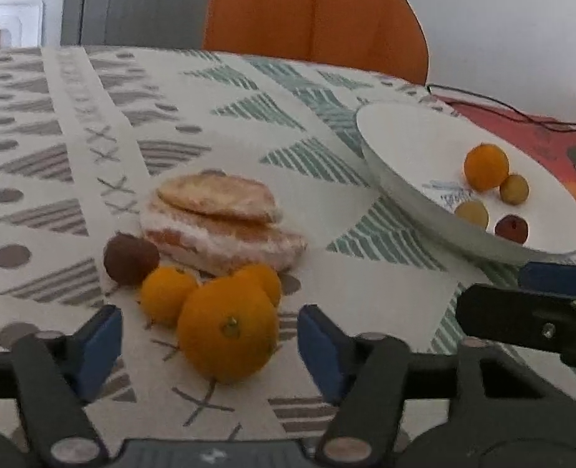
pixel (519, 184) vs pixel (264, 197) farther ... pixel (519, 184)
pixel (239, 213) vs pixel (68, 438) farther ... pixel (239, 213)
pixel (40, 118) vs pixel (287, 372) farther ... pixel (40, 118)
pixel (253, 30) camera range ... 707 millimetres
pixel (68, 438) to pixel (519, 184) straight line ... 386 millimetres
